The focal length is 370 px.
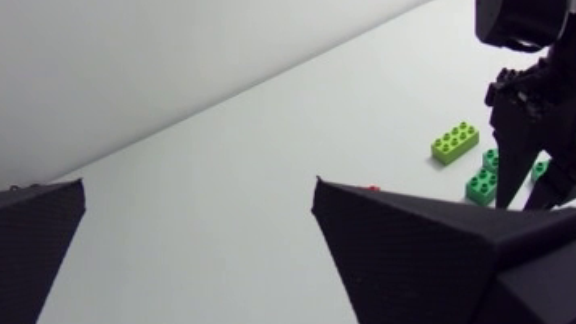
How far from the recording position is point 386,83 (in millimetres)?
654

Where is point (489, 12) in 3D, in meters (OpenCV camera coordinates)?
(0.138, -0.086, 0.200)

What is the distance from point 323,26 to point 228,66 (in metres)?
0.262

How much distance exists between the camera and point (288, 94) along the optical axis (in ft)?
2.474

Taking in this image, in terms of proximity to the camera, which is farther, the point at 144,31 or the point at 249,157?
the point at 144,31

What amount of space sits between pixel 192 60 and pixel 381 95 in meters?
0.420

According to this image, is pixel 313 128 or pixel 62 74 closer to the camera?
pixel 313 128

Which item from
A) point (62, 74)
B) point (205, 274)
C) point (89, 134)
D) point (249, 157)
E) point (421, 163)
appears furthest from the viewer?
point (89, 134)

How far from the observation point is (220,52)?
789 millimetres

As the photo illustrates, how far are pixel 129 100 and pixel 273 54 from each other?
0.354 meters

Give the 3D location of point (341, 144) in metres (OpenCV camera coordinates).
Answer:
(0.081, -0.025, 0.550)

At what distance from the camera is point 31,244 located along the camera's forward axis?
0.074 metres

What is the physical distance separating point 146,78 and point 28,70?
0.272m

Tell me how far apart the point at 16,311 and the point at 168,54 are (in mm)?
756

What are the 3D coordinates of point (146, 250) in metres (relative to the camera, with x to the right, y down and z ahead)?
(-0.190, 0.130, 0.475)

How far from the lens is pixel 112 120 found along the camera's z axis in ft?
2.492

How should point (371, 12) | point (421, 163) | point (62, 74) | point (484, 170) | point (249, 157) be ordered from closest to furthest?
1. point (484, 170)
2. point (421, 163)
3. point (249, 157)
4. point (62, 74)
5. point (371, 12)

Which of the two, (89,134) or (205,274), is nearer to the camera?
(205,274)

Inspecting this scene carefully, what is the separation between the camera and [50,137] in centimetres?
71.8

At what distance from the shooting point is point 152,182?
0.628 meters

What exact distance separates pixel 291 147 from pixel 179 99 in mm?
350

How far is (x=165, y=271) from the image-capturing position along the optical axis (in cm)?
43.3

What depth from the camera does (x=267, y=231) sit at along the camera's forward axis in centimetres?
45.0
